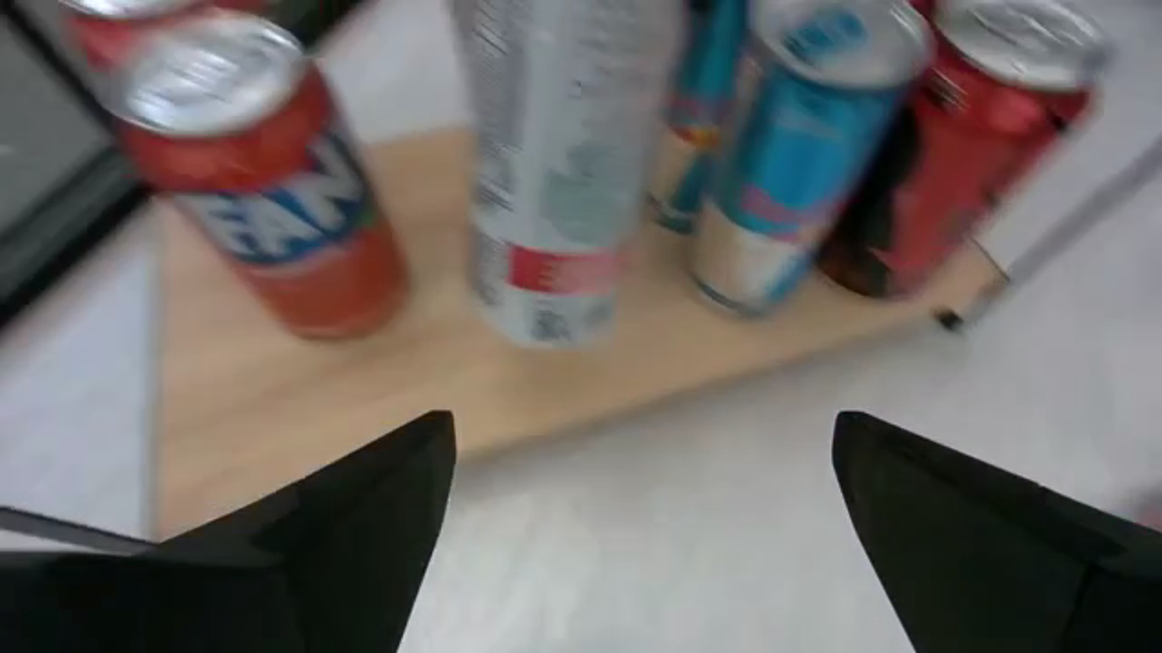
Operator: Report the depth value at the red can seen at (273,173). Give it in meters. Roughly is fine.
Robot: 0.18 m, roughly.
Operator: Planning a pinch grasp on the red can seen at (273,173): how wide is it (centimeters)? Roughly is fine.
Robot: Around 6 cm, I'd say.
